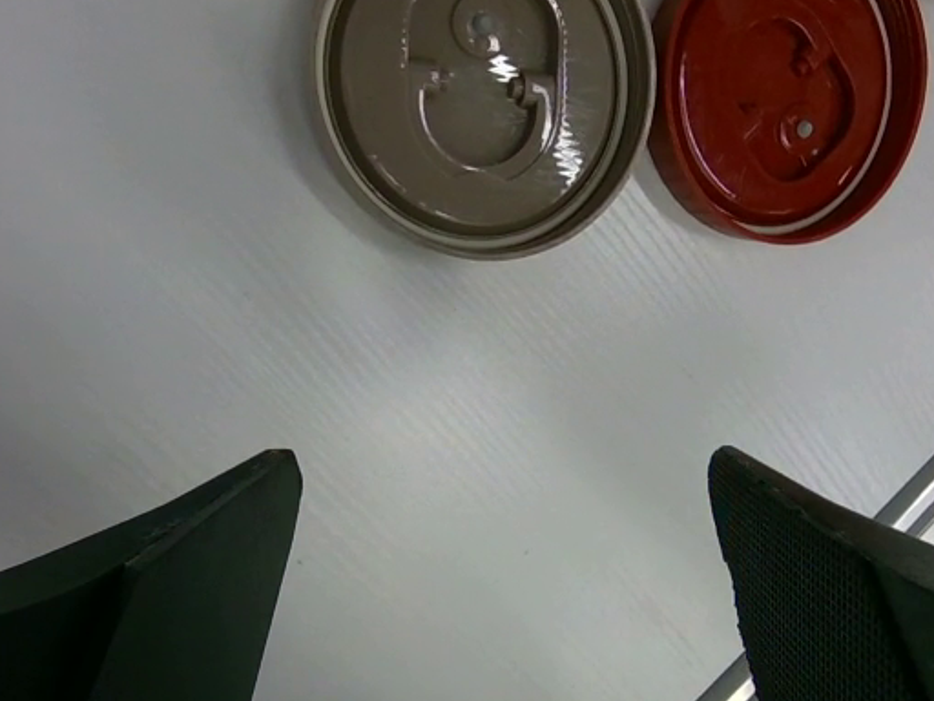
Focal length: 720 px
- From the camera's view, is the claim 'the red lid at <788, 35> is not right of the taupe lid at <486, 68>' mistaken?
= yes
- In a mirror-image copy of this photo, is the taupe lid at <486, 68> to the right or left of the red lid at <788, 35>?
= right
